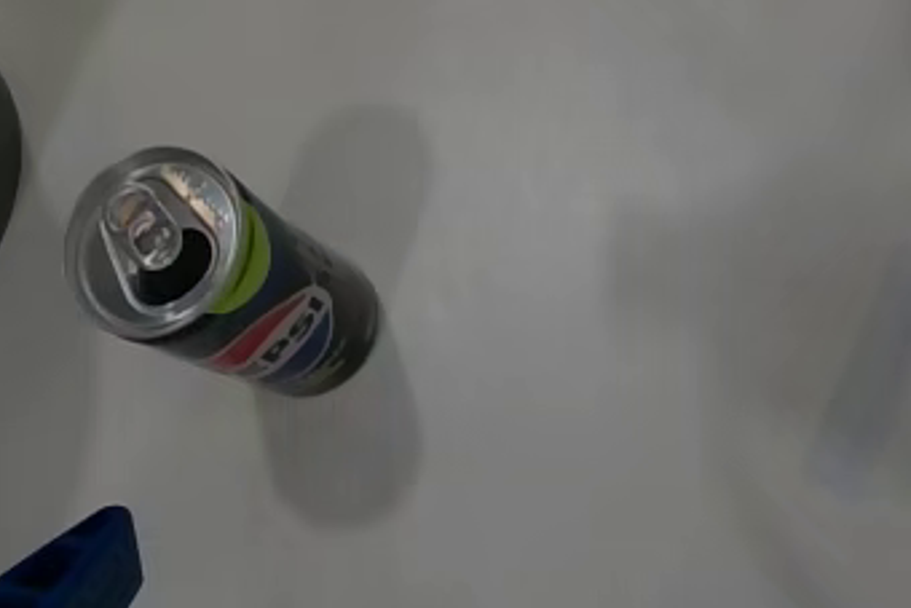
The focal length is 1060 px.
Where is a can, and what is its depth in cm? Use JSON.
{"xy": [221, 282], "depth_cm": 26.8}
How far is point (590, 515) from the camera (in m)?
0.33
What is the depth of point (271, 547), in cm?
34.9
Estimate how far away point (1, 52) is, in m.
0.43
